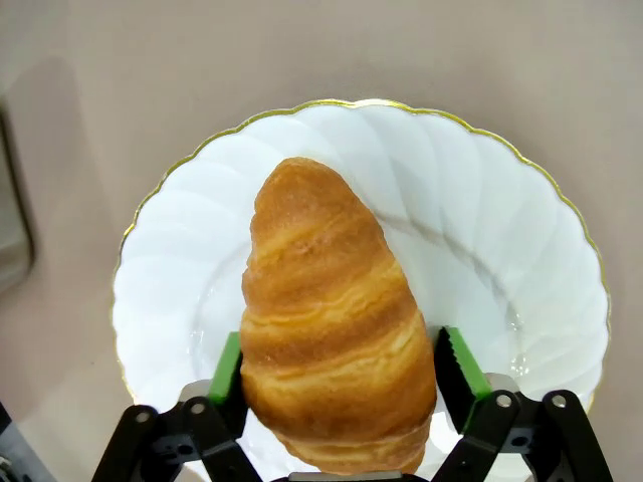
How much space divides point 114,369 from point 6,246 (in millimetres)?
93

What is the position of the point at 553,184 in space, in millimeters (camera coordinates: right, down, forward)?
(80, -21, 107)

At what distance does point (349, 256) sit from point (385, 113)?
48 millimetres

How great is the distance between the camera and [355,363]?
9.9 cm

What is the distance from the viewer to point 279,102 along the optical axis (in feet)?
0.413

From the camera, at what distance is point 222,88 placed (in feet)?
0.417

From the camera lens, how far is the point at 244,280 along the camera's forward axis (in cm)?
11.1

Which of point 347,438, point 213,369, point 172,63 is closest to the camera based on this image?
point 347,438

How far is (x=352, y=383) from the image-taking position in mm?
98

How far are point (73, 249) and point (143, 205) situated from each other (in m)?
0.069

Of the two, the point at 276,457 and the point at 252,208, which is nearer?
the point at 252,208

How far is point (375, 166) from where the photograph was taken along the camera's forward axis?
0.387ft

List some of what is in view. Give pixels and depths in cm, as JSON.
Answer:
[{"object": "bread", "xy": [328, 300], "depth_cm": 10.0}]

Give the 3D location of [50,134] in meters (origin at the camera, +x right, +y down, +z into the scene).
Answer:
(-0.139, -0.058, 0.144)

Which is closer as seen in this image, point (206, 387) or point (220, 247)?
point (206, 387)

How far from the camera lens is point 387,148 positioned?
115mm

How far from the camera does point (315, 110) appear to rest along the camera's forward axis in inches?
4.43

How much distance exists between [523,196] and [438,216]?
1.24 inches
